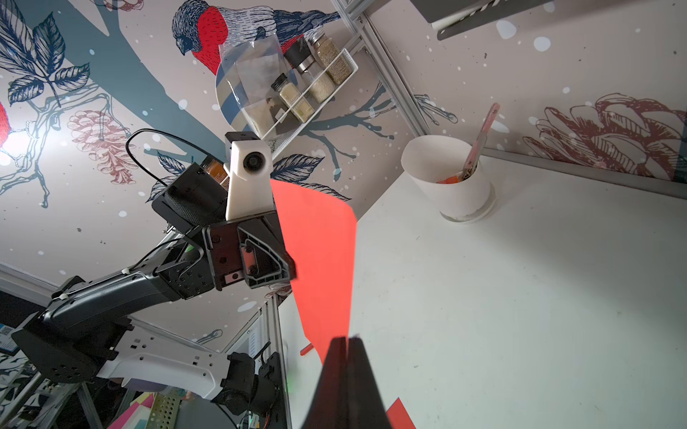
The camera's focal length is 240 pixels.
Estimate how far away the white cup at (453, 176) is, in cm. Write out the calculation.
Real size ~ 19.8 cm
Edge pixels: (420, 137), (485, 214)
Apparent size = sqrt((485 - 420)**2 + (214 - 137)**2) = 101 px
Depth = focal length * real size / apparent size = 240 * 19.8 / 101 = 47.0 cm
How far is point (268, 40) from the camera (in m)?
0.527
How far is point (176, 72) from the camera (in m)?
0.579
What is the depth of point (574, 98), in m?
0.397
